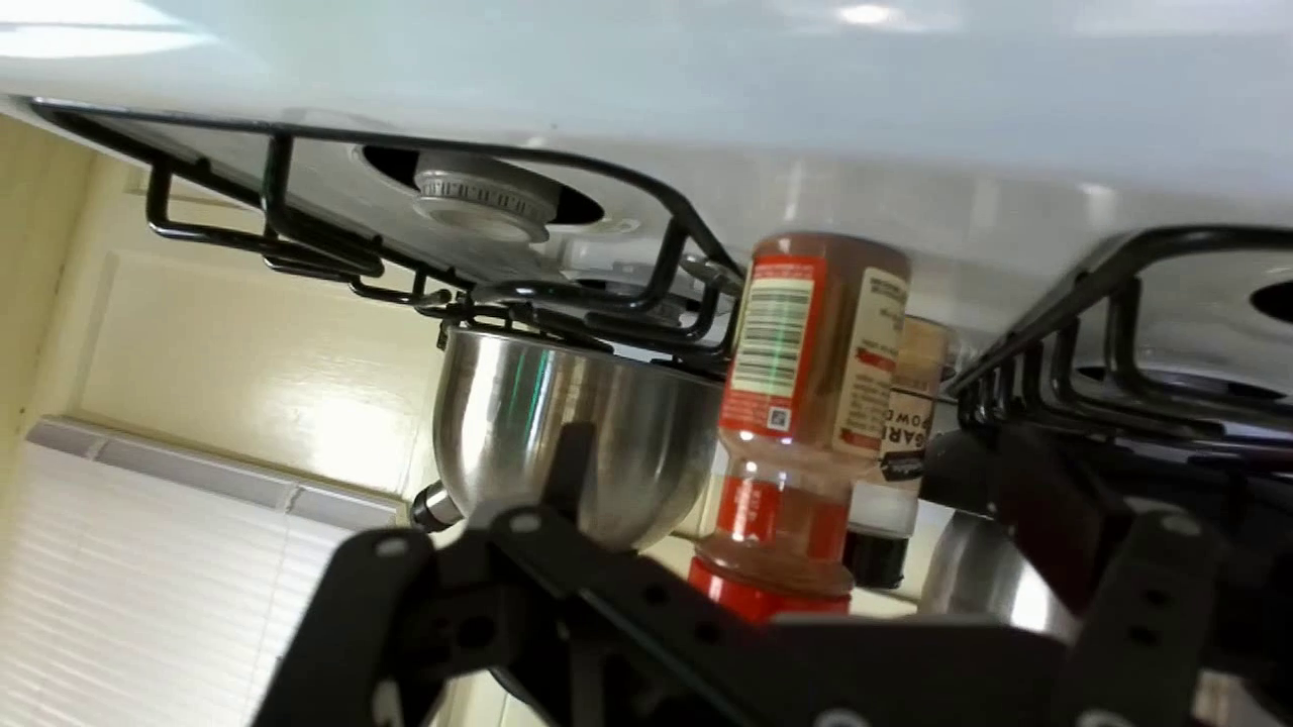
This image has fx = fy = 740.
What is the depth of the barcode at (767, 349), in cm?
19.6
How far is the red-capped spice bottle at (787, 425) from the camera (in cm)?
19.6
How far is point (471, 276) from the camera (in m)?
0.52
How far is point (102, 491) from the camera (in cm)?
113.9
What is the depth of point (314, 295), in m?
1.12
